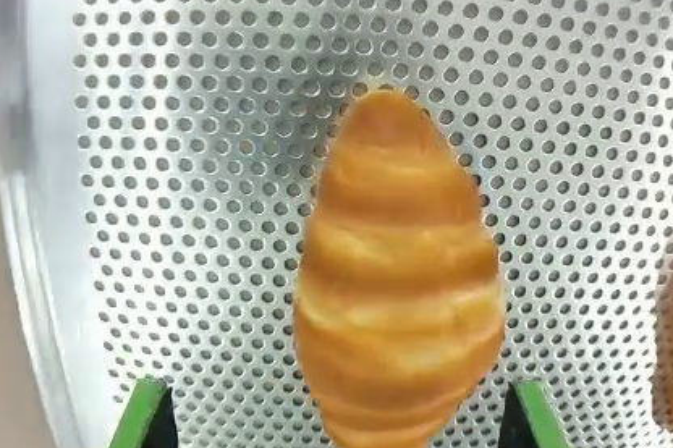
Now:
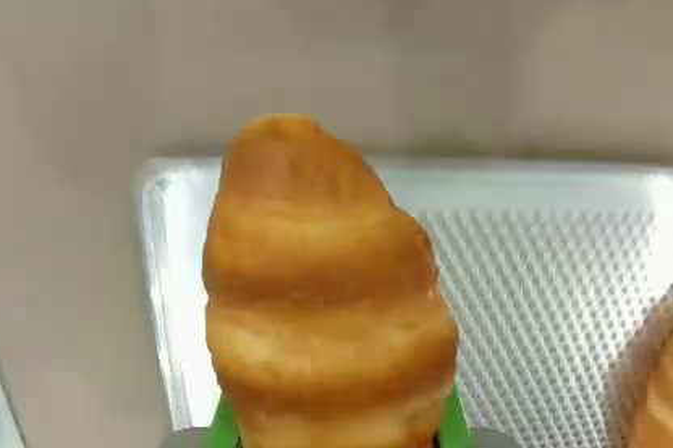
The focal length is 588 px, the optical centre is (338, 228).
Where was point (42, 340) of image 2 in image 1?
out of view
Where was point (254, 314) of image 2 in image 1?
moved
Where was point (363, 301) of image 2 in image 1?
moved
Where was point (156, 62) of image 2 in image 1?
out of view
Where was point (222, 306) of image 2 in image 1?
moved
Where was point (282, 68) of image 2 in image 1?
out of view
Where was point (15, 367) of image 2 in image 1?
out of view
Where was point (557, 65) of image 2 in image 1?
out of view
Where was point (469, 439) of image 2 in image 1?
on the gripper
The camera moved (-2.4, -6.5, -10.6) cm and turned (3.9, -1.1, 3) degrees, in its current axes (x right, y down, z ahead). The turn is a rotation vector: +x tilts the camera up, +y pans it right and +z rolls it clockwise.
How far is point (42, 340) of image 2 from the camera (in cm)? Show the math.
Same point in image 1: out of view, so can't triangulate
Depth ~ 30.1 cm
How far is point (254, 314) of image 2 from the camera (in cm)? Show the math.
Same point in image 1: it moved, so can't triangulate
Depth ~ 9.9 cm
